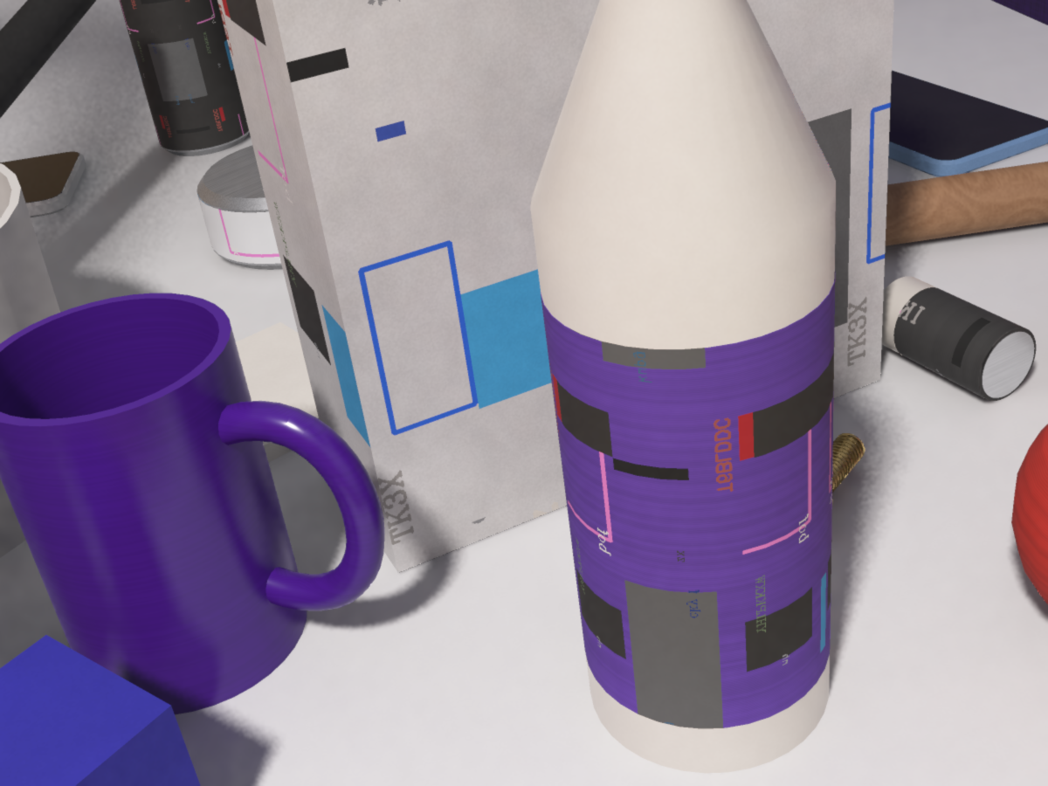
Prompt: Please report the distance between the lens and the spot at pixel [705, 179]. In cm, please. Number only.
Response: 22.6

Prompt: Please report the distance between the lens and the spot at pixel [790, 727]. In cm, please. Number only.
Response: 29.8

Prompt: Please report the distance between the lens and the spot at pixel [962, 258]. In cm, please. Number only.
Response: 50.3

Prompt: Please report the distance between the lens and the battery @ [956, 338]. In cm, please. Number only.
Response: 41.2

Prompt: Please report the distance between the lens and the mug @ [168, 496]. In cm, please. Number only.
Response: 30.5

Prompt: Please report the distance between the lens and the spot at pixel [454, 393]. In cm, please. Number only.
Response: 35.7

